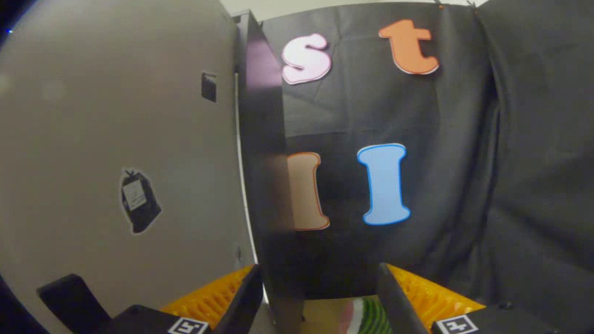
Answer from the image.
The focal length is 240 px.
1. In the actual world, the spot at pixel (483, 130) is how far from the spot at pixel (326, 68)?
59.0cm or so.
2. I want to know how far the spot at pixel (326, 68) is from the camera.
75.7cm, roughly.
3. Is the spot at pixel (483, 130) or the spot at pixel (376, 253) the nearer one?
That would be the spot at pixel (483, 130).
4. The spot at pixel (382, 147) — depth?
Roughly 72.4cm.
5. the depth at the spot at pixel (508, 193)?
Estimated at 55.1cm.
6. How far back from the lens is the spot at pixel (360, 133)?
Looks like 74.3cm.
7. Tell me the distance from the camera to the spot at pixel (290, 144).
About 81.6cm.
